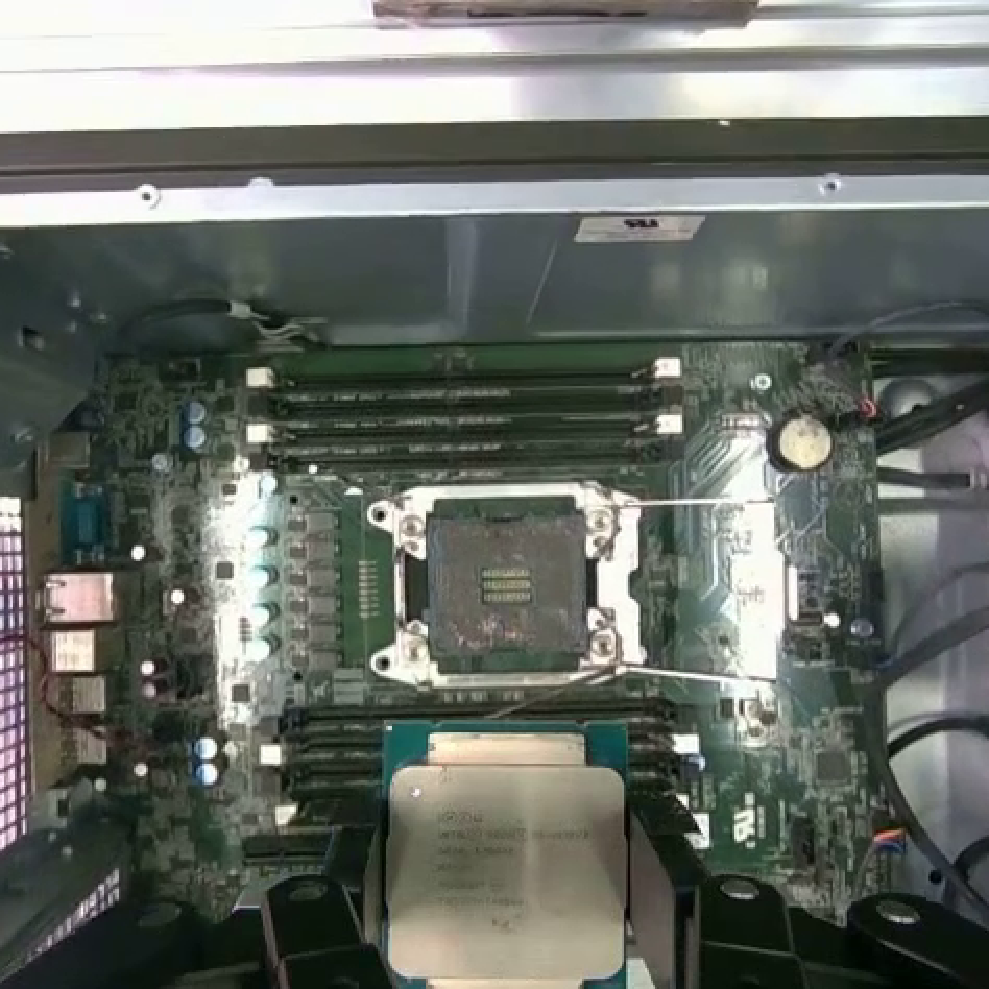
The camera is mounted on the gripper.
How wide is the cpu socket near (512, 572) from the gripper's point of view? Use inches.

Approx. 3.4 inches.

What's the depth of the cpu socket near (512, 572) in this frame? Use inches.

Approx. 12.2 inches.

